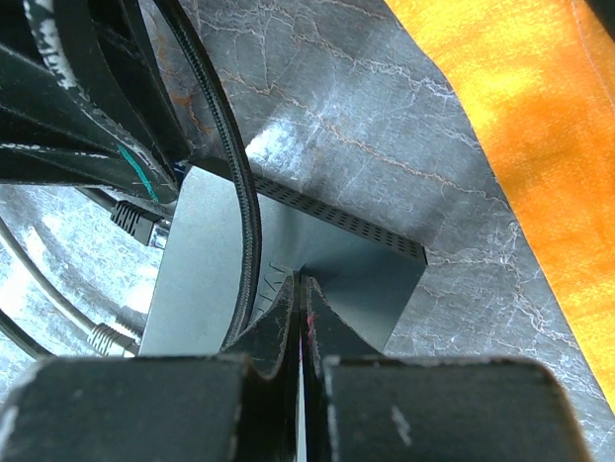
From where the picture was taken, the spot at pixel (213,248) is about 0.16m away.
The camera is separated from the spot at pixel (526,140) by 0.14m.
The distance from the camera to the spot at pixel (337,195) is 0.17m.
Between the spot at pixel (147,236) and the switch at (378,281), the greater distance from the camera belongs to the spot at pixel (147,236).
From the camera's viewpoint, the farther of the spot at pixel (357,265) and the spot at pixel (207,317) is the spot at pixel (207,317).
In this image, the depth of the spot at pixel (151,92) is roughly 0.13m.
